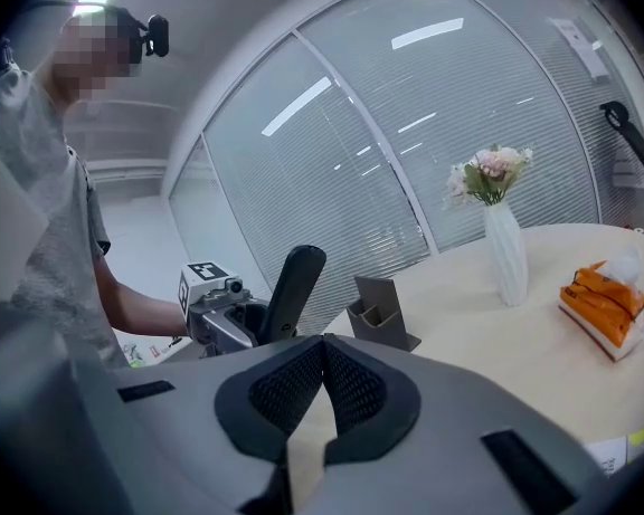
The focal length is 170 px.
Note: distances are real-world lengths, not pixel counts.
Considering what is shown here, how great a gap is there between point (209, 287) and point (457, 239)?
35.53 inches

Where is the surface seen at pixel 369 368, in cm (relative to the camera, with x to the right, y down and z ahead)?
(2.1, 5.0, 6.8)

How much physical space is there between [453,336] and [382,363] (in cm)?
32.4

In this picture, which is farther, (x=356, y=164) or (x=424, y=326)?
(x=356, y=164)

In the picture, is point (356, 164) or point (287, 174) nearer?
point (356, 164)

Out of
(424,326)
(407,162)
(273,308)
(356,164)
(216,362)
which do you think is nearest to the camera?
(216,362)

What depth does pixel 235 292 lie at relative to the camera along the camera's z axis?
246 mm

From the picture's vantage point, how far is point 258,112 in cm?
86.7

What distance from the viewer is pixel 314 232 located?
0.960m

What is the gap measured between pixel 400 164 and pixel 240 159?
3.395 ft

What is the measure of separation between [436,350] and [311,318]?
3.197 feet

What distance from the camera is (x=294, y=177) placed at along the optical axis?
908 mm

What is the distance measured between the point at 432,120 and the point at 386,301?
31.99 inches

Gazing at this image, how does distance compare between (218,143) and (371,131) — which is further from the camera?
(218,143)

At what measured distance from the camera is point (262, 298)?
1.321 m

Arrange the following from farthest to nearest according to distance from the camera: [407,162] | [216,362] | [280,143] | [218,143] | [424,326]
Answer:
1. [218,143]
2. [280,143]
3. [407,162]
4. [424,326]
5. [216,362]

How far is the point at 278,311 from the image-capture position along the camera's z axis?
157mm

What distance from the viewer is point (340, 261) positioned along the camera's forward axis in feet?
3.102

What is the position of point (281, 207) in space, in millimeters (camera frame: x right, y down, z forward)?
(-252, -309, 1004)

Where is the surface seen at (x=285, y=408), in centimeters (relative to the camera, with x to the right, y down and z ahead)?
(-1.9, 7.7, 6.9)

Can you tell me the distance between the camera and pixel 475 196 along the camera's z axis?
229 mm

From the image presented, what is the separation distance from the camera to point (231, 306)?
0.737 feet

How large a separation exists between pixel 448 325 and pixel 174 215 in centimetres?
256.7
